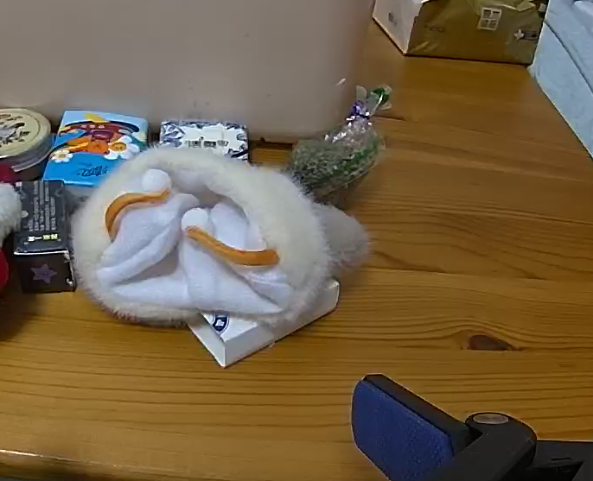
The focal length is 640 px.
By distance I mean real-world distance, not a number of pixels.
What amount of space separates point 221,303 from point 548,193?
9.66 inches

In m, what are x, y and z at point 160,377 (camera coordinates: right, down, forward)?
(-0.051, 0.053, 0.240)

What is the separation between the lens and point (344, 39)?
326mm

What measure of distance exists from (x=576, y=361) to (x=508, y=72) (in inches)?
12.60

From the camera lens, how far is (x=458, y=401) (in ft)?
0.843

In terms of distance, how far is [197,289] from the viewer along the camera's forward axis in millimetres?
243

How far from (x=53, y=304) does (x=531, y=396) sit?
0.210 m

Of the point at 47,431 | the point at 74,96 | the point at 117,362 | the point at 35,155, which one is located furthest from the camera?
the point at 74,96

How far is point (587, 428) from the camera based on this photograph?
0.255 metres

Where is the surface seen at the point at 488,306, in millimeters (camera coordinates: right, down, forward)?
(94, 32, 303)

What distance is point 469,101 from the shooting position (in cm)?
46.9

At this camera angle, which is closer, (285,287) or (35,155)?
(285,287)

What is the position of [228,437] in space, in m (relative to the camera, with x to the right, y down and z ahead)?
(-0.023, 0.072, 0.227)

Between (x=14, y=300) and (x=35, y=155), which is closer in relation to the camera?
(x=14, y=300)

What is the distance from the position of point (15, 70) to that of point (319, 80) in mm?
166

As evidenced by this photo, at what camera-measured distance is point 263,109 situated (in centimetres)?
34.7

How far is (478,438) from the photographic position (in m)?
0.098

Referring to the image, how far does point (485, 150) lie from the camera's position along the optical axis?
0.416 metres

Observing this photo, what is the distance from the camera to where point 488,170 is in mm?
397

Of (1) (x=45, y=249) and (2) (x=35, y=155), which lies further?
(2) (x=35, y=155)

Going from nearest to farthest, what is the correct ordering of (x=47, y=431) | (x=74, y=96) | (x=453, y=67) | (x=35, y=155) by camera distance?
(x=47, y=431), (x=35, y=155), (x=74, y=96), (x=453, y=67)

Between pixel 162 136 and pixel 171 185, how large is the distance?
87 millimetres

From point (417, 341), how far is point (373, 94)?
0.479 ft
